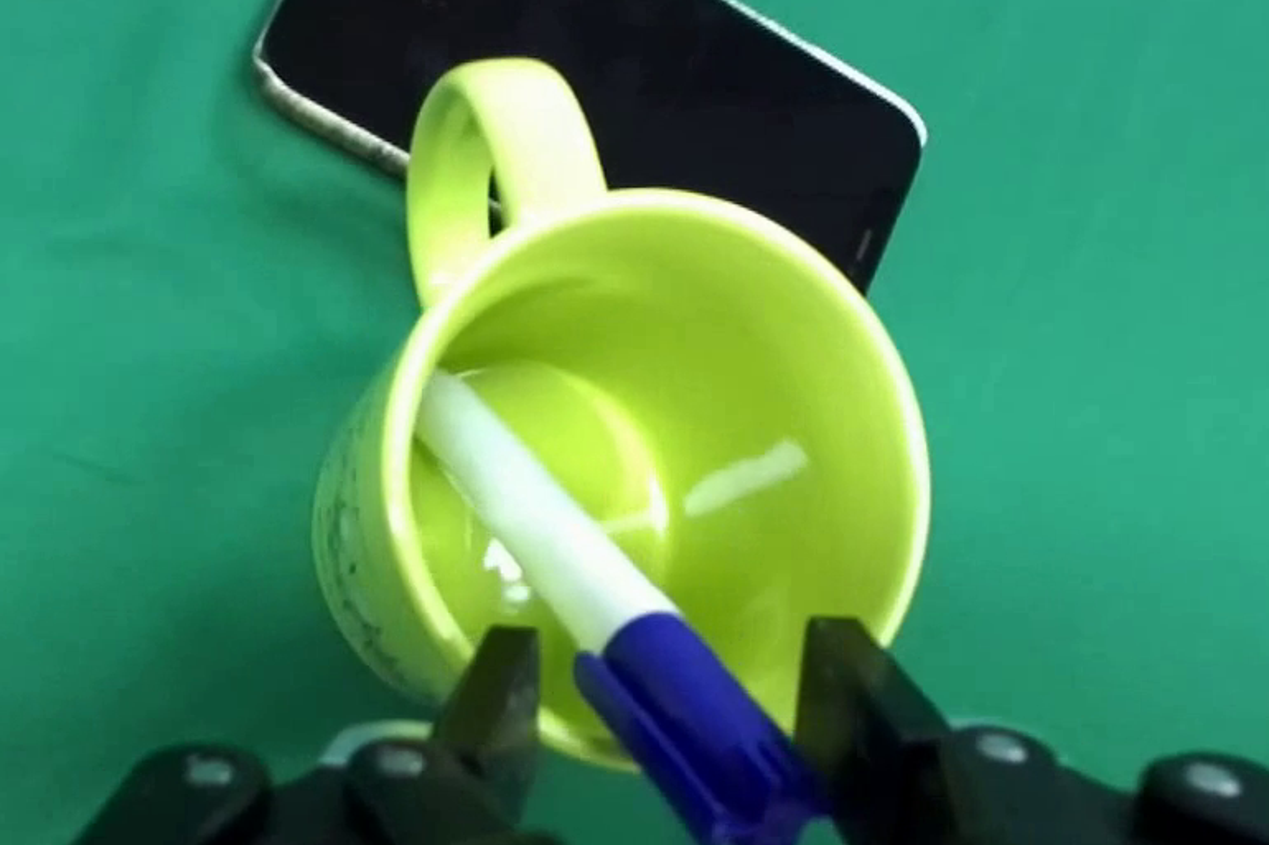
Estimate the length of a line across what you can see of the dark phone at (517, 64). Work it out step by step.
Actual size: about 15.3 cm
Edges: (274, 6), (918, 161)
Size in pixels = sqrt((918 - 274)^2 + (161 - 6)^2) = 662 px
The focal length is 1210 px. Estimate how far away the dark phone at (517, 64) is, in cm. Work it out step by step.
Depth = focal length * actual size / size in pixels = 1210 * 15.3 / 662 = 28.0 cm
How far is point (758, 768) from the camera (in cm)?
14.4
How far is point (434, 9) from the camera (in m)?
0.263
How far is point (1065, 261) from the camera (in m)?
0.302
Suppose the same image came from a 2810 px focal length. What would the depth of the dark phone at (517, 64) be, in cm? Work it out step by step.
Depth = focal length * actual size / size in pixels = 2810 * 15.3 / 662 = 64.9 cm
